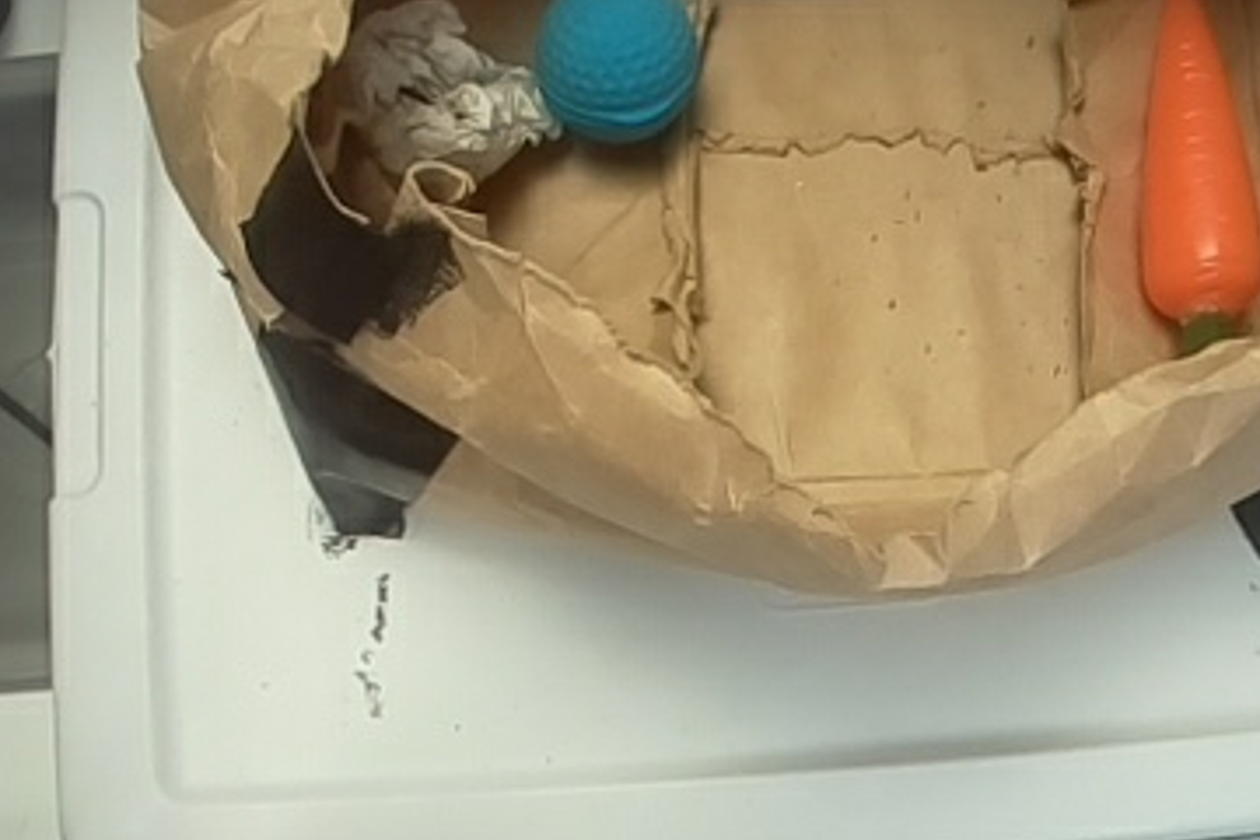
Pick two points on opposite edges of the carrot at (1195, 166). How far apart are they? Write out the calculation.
Real size: about 2.6 cm
Edges: (1146, 166), (1247, 166)
Apparent size = 1247 - 1146 = 101 px
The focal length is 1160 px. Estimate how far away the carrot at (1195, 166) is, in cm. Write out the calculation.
Depth = focal length * real size / apparent size = 1160 * 2.6 / 101 = 29.9 cm
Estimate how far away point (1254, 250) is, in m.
0.285
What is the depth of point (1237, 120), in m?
0.298
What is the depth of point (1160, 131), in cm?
29.5
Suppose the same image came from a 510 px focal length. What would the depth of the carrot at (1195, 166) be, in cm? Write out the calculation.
Depth = focal length * real size / apparent size = 510 * 2.6 / 101 = 13.1 cm
